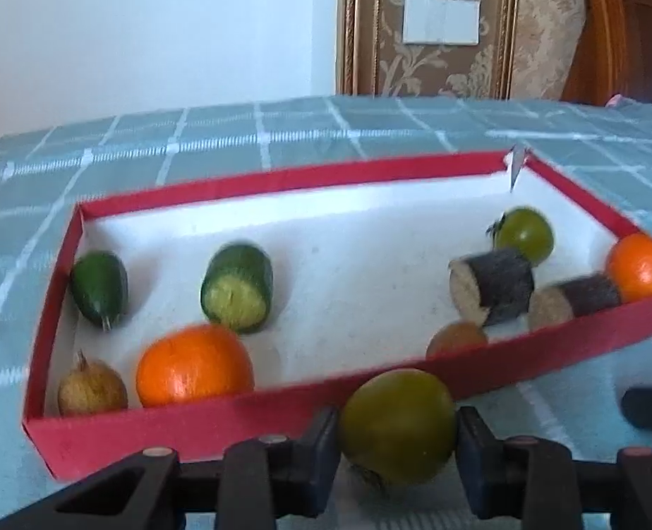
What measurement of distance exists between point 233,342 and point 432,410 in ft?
0.265

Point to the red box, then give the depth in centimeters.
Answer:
(288, 418), 17.6 centimeters

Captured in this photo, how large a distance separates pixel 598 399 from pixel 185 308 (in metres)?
0.202

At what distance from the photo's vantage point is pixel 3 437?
0.610 ft

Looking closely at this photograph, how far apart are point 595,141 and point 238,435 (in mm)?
548

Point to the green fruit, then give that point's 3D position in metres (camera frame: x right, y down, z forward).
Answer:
(396, 423), at (0.018, 0.041, 0.131)

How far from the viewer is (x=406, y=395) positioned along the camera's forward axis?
0.443 feet

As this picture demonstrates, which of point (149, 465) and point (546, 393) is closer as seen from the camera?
point (149, 465)

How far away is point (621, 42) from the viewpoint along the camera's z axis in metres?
1.015

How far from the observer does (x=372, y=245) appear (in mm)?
316

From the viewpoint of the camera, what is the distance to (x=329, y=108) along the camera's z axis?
2.029ft

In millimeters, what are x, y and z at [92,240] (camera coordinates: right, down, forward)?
(-148, -17, 309)

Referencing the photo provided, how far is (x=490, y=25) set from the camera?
3.108 ft

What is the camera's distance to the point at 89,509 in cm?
7.9

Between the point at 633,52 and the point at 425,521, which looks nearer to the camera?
the point at 425,521

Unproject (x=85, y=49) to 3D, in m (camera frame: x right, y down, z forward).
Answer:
(-0.399, -0.346, 0.739)

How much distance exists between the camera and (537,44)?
3.540 ft

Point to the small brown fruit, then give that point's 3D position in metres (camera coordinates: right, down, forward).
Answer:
(456, 337), at (0.051, 0.029, 0.202)

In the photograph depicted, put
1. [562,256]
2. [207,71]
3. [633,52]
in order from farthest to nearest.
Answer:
[633,52], [207,71], [562,256]

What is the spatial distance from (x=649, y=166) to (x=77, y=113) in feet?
2.728
